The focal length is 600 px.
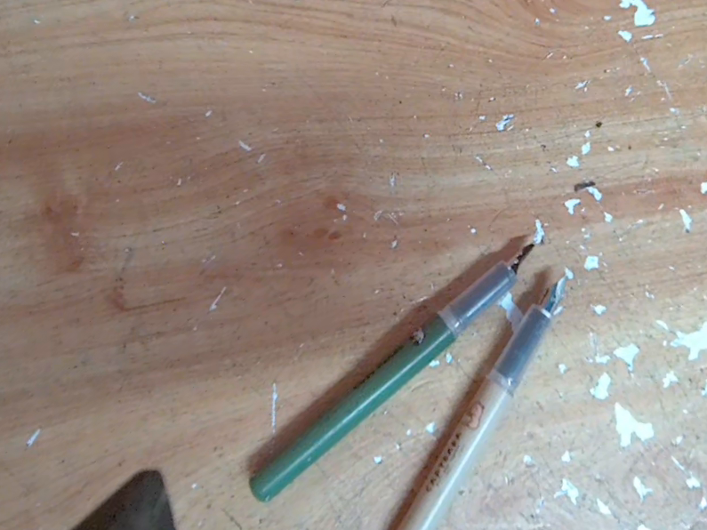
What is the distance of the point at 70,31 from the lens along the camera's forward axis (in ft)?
0.78

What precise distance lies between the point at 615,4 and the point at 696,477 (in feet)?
0.60

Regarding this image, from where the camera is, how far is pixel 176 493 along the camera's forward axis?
0.738ft

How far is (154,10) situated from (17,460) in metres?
0.15

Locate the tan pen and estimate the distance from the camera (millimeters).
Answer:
(460, 449), 216 millimeters

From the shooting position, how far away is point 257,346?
9.00 inches

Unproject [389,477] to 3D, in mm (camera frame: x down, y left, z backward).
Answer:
(68, -15, -225)

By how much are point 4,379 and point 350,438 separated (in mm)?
115

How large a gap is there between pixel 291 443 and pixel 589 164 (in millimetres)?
149

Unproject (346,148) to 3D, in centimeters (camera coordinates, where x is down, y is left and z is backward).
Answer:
(-4.3, 0.1, -23.4)

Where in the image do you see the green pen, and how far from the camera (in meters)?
[386, 381], 0.217 meters

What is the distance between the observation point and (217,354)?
22.8 cm

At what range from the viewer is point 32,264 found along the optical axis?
0.23 m

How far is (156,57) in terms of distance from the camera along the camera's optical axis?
23.8cm

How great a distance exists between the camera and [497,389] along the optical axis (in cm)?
21.6

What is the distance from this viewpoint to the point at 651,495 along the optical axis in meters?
0.22
